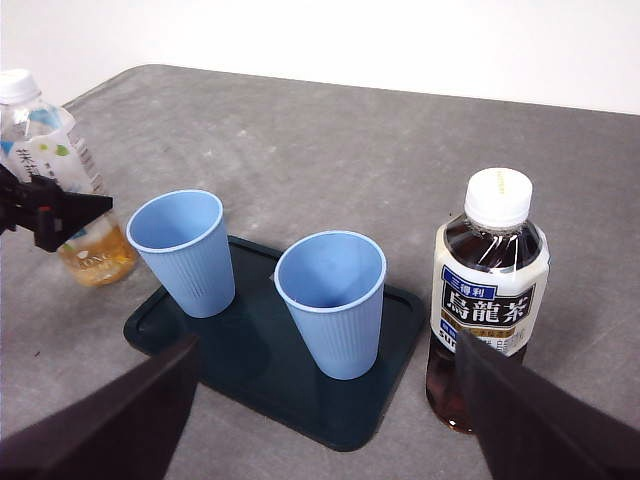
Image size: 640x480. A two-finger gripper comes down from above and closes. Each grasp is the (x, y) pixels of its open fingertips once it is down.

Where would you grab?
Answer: [[271, 306], [390, 320]]

